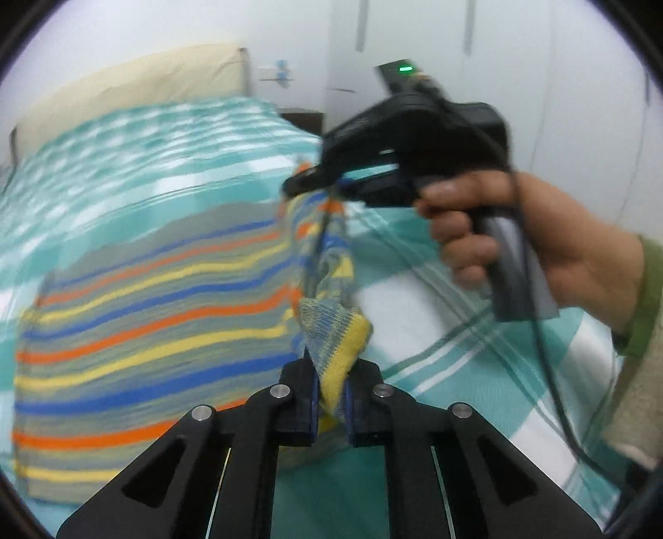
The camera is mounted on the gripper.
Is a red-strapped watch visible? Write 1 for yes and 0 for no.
0
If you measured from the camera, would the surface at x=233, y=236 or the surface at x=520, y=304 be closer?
The surface at x=520, y=304
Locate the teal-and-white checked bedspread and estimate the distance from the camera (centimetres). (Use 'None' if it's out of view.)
x=448, y=344, 17.8 cm
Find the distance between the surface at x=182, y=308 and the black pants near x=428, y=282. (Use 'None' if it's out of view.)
None
